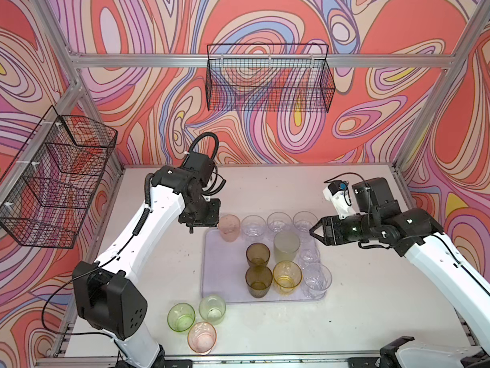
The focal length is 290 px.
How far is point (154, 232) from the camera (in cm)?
50.9
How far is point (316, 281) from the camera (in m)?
0.903
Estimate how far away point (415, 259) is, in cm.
50.1
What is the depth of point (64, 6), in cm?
80.4
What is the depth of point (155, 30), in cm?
86.7
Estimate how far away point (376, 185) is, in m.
0.566
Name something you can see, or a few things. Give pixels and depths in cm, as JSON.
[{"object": "clear glass", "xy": [302, 221], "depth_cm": 98.6}, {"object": "yellow glass", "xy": [287, 275], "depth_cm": 90.6}, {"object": "pink glass", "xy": [202, 337], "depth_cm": 81.0}, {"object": "clear glass", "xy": [317, 279], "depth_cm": 91.5}, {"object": "pale green glass front", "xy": [287, 243], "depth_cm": 87.5}, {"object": "green glass", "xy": [181, 316], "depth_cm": 83.8}]
